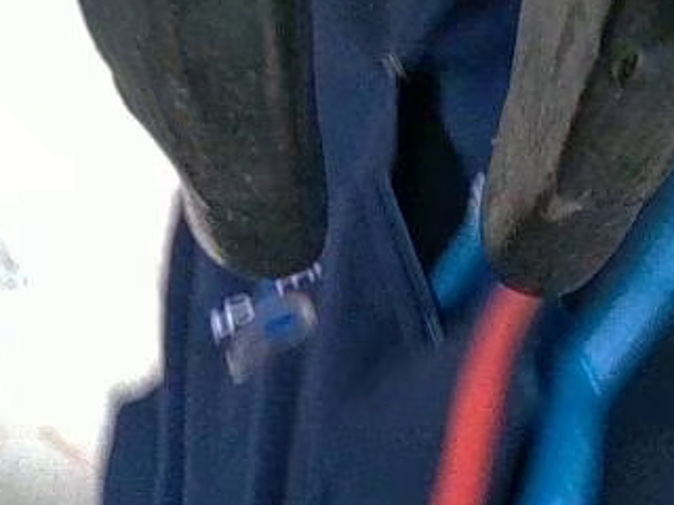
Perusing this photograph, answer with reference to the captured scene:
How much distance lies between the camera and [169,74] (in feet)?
0.21

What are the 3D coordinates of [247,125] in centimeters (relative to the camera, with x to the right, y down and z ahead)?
(-0.7, -1.0, 6.9)

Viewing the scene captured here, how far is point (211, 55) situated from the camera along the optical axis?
0.06 metres

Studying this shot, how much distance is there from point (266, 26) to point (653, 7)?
0.03 meters

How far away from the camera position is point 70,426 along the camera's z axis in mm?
1037

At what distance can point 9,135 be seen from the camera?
894 millimetres

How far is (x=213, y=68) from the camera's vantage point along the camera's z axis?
0.06 m

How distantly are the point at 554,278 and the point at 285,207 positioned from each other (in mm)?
37

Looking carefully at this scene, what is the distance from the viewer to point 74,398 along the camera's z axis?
1.02 metres

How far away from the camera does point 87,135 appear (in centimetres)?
88.6

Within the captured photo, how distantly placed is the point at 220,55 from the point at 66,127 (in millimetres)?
871

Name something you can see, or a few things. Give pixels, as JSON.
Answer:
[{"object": "blue hanger", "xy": [559, 493]}]

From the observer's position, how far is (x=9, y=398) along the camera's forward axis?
1.03 metres

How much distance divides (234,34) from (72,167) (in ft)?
2.90

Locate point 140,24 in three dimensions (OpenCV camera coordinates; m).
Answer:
(-0.014, -0.016, 0.062)
